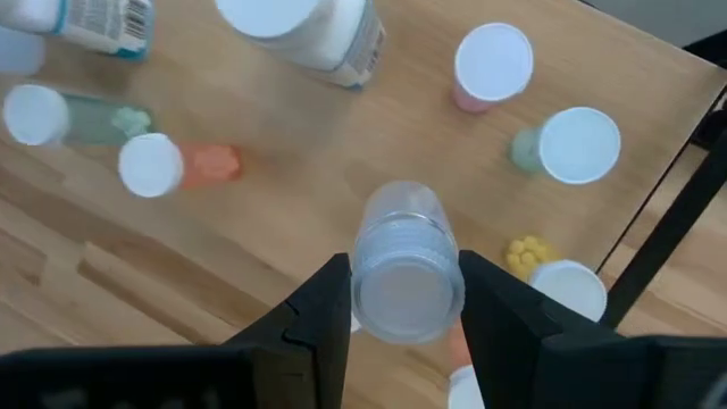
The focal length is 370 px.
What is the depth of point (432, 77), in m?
0.19
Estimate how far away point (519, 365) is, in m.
0.07
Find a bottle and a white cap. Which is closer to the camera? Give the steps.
Bottle: at (107, 26), depth ~ 17.9 cm
White cap: at (150, 157), depth ~ 15.3 cm
Comparison: 15.3 < 17.9
Closer to the camera: white cap
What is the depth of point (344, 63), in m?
0.14
